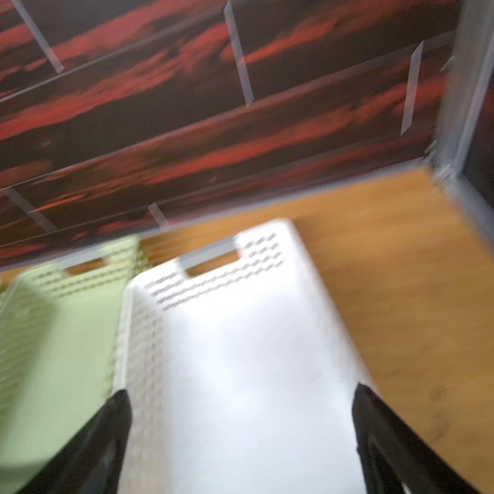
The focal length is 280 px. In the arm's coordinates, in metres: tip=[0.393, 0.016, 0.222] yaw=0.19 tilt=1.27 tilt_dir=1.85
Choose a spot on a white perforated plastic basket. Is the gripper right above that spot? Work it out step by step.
White perforated plastic basket: pixel (240, 367)
Where the gripper would land: (307, 484)
Offset right in the image ≈ -0.057 m
Offset up in the image ≈ 0.099 m
Image right, in the arm's axes = (cos(yaw), sin(yaw)) = (cos(0.19), sin(0.19)) = (0.982, 0.189)
Image up, in the arm's axes = (-sin(yaw), cos(yaw)) = (-0.189, 0.982)
Move = offset right × image right + offset up × image up = -0.057 × (0.982, 0.189) + 0.099 × (-0.189, 0.982) = (-0.075, 0.086) m
Target = tip + move = (0.393, 0.016) + (-0.075, 0.086) = (0.318, 0.102) m
Length of the move = √((-0.075)² + 0.086²) = 0.114 m
Lined up (within 0.02 m)? 0.114 ≥ 0.02, so no
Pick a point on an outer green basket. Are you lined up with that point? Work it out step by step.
Outer green basket: pixel (37, 383)
Where the gripper would land: (307, 484)
Offset right in the image ≈ -0.353 m
Offset up in the image ≈ 0.116 m
Image right, in the arm's axes = (cos(yaw), sin(yaw)) = (cos(0.19), sin(0.19)) = (0.982, 0.189)
Image up, in the arm's axes = (-sin(yaw), cos(yaw)) = (-0.189, 0.982)
Move = offset right × image right + offset up × image up = -0.353 × (0.982, 0.189) + 0.116 × (-0.189, 0.982) = (-0.369, 0.047) m
Target = tip + move = (0.393, 0.016) + (-0.369, 0.047) = (0.024, 0.063) m
Length of the move = √((-0.369)² + 0.047²) = 0.372 m
Lined up (within 0.02 m)? 0.372 ≥ 0.02, so no
